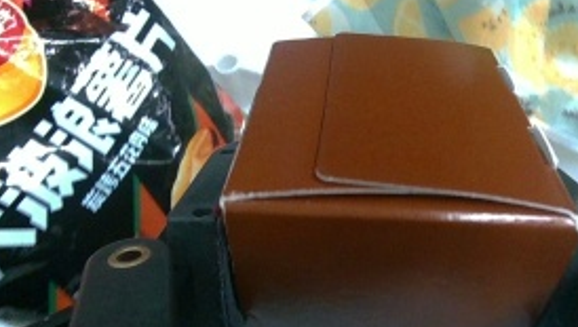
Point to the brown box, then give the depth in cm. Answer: (401, 214), 6.4 centimetres
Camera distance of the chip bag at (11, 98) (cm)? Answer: 15.8 centimetres
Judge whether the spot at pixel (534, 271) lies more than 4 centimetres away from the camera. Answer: Yes
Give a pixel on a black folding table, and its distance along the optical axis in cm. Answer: Not in the image
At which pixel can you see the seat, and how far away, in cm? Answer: No seat visible
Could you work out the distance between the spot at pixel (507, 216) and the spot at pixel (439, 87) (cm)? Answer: 3.5 centimetres
